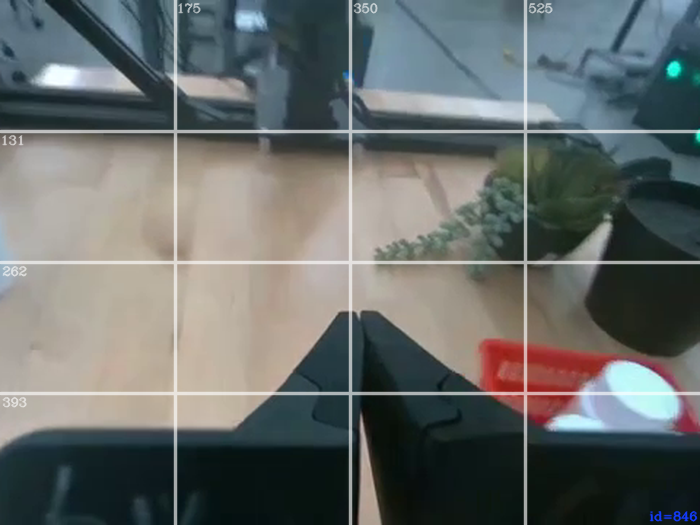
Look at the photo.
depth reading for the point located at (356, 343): 0.09 metres.
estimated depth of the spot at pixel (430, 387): 0.07 metres.
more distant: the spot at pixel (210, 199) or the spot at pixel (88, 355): The spot at pixel (210, 199).
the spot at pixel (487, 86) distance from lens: 3.42 metres.
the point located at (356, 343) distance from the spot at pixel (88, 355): 0.27 metres.
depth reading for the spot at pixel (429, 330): 0.36 metres.
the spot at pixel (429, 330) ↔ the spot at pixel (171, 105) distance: 0.36 metres.
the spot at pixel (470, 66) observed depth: 3.65 metres.
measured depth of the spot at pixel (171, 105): 0.50 metres.
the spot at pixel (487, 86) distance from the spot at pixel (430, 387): 3.70 metres.
